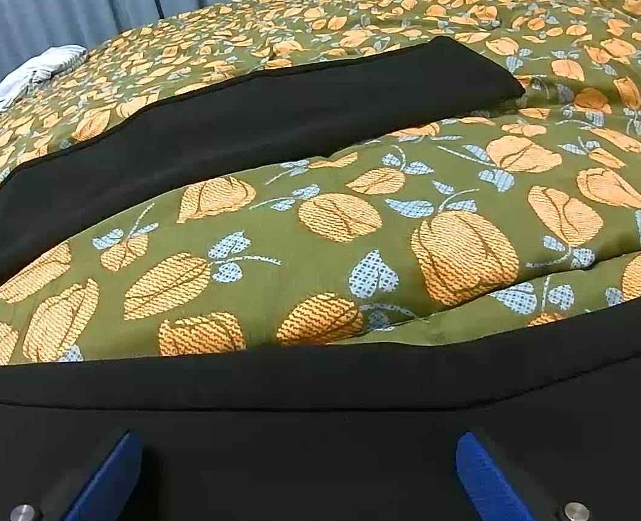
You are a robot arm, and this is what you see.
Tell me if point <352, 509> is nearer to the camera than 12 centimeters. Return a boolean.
true

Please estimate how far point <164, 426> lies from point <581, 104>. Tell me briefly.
Going straight from point <164, 426> to point <581, 104> covers 39.4 centimeters.

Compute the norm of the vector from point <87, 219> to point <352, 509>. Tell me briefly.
The distance of point <87, 219> from point <352, 509> is about 22.7 centimeters.

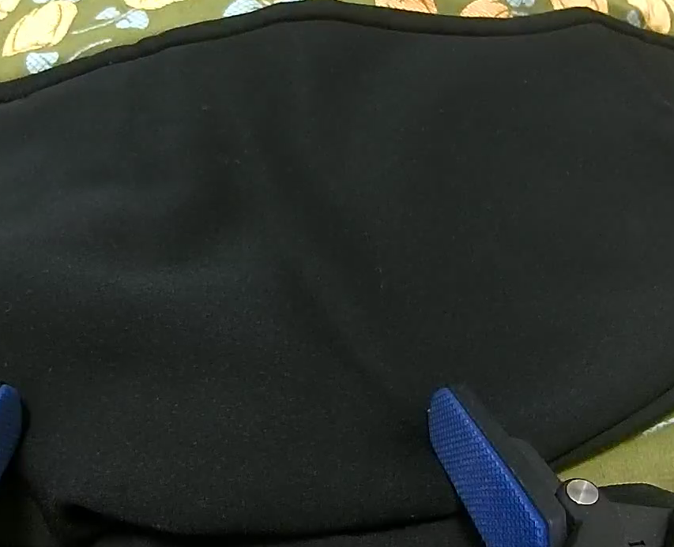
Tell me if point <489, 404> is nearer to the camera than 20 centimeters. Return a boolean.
true

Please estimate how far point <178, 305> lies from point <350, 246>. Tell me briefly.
Going straight from point <178, 305> to point <350, 246> covers 4.9 centimeters.

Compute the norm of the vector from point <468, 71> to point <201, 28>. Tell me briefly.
The distance of point <468, 71> from point <201, 28> is about 11.6 centimeters.

